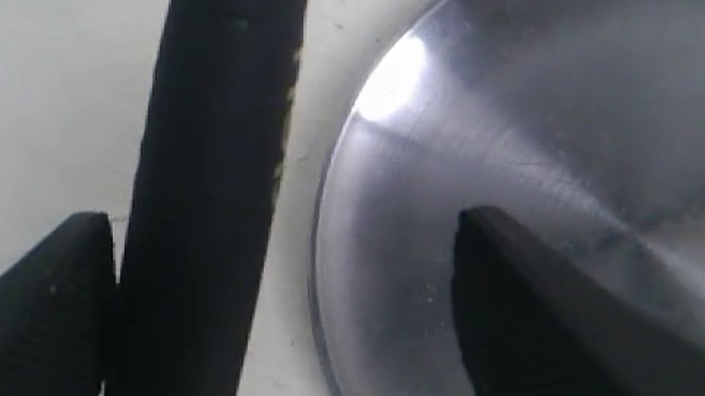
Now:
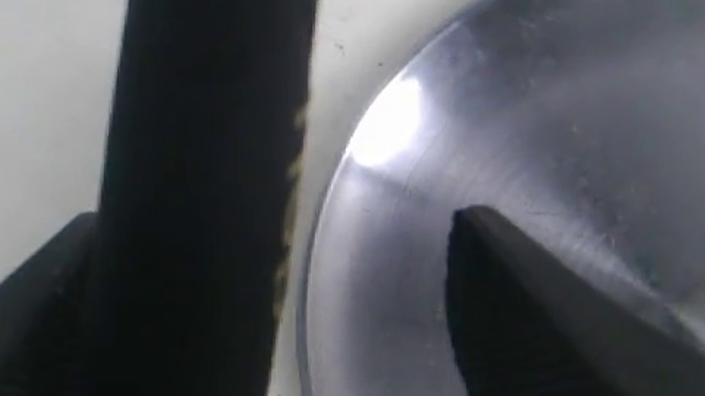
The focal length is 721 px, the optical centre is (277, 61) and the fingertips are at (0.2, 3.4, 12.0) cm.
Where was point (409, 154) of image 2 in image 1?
[411, 109]
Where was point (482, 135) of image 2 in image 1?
[472, 97]
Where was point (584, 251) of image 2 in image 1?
[562, 193]
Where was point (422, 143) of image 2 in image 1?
[421, 100]
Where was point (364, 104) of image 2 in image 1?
[364, 75]
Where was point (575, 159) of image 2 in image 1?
[555, 114]
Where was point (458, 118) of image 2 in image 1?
[449, 81]
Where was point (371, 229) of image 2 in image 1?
[375, 180]
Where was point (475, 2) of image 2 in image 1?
out of view
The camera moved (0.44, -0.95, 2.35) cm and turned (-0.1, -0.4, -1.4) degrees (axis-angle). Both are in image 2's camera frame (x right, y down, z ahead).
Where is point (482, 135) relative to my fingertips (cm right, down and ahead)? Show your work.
Same point in image 1: (472, 97)
Lens distortion: small
Without the rotation = (472, 97) rotated by (0.1, 0.4, 1.4) degrees = (476, 101)
Shift in y = 101 - 135 = -34 px
Pixels from centre = 101 - 61 = 40 px
Depth = (focal length * move down - pixels from centre * move ahead) / shift = (721 * (-0.95) - 40 * 2.35) / (-34) = (-684.95 - 94) / (-34) = -778.95 / (-34) = 22.9 cm
Right of the camera = (x - centre x) * depth / focal length = (482 - 277) * 22.9 / 721 = 6.5 cm
Down from the camera = (y - centre y) * depth / focal length = (135 - 61) * 22.9 / 721 = 2.4 cm
Offset = (right, down, depth) - fingertips = (6.5, 2.4, 22.9) - (0.2, 3.4, 12.0) = (6.3, -1.0, 10.9) cm
Between the fingers? no
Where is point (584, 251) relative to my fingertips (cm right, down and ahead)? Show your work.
Same point in image 1: (562, 193)
Lens distortion: small
Without the rotation = (562, 193) rotated by (0.1, 0.4, 1.4) degrees = (564, 199)
Shift in y = 199 - 251 = -52 px
Pixels from centre = 199 - 61 = 138 px
Depth = (focal length * move down - pixels from centre * move ahead) / shift = (721 * (-0.95) - 138 * 2.35) / (-52) = (-684.95 - 324.3) / (-52) = -1009.25 / (-52) = 19.4 cm
Right of the camera = (x - centre x) * depth / focal length = (584 - 277) * 19.4 / 721 = 8.3 cm
Down from the camera = (y - centre y) * depth / focal length = (251 - 61) * 19.4 / 721 = 5.1 cm
Offset = (right, down, depth) - fingertips = (8.3, 5.1, 19.4) - (0.2, 3.4, 12.0) = (8.1, 1.7, 7.4) cm
Between the fingers? no
